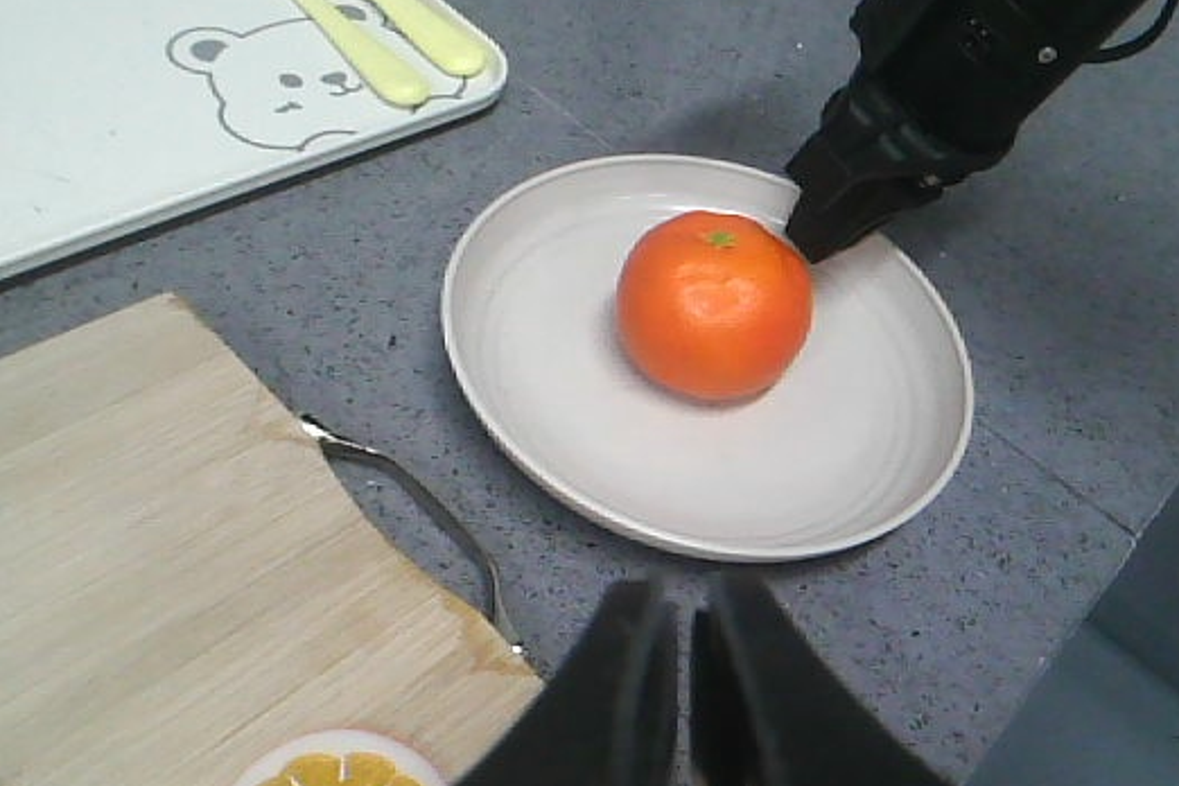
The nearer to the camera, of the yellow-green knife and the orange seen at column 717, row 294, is the orange.
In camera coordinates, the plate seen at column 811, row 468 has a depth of 40.8 centimetres.
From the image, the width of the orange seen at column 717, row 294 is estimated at 7.1 centimetres.
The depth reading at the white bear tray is 46.1 centimetres.
